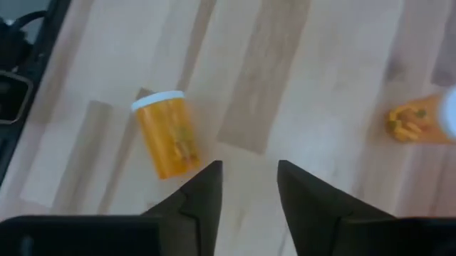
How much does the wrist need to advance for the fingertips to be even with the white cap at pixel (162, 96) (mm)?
87 mm.

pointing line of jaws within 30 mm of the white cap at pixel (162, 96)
No.

